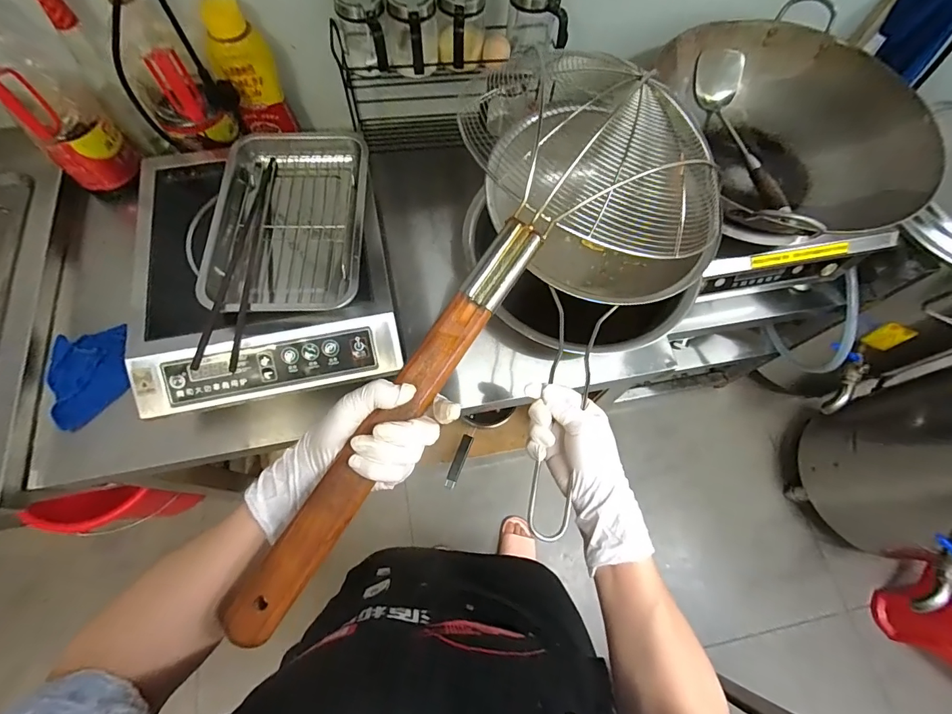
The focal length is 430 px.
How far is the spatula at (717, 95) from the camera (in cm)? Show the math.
Edge pixels: (719, 49), (768, 208)
Real size: about 29.2 cm
Size in the image = sqrt((768 - 719)^2 + (208 - 49)^2) = 166 px
Depth = focal length * real size / size in the image = 430 * 29.2 / 166 = 75.6 cm
